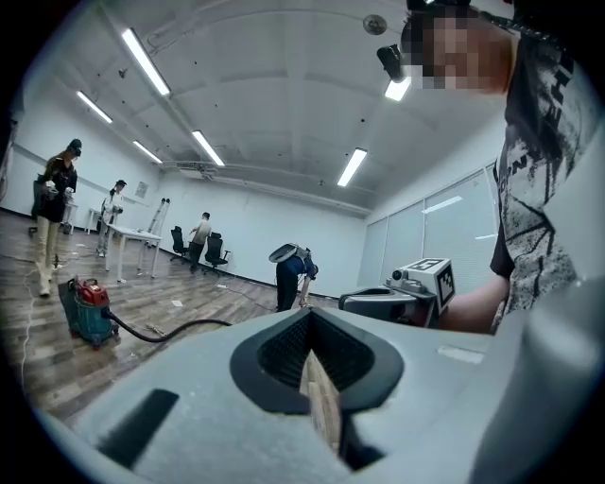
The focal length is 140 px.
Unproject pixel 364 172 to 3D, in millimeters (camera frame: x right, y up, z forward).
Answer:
(1527, 1835, 3486)

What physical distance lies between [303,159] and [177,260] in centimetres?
476.8

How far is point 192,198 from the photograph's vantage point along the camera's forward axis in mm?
3916

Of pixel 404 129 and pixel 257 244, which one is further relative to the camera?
pixel 257 244

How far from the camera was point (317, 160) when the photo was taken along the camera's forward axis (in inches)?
138.36

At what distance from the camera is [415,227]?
6.773 feet

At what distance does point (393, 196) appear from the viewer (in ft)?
9.383

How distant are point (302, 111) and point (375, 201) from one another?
114.44 inches

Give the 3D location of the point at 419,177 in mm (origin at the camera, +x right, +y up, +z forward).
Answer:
(1986, 1132, 2044)

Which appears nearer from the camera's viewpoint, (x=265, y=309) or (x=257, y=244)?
(x=265, y=309)

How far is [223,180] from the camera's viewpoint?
3.703 metres

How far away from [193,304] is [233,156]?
4.194 metres

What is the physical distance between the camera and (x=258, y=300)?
2.610m

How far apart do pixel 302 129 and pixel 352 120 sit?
1.058m

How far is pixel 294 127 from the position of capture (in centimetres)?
258.8

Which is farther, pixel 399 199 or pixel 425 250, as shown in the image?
pixel 399 199

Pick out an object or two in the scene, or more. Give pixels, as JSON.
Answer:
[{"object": "vacuum cleaner", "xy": [87, 307]}]

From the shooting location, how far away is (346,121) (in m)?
2.219
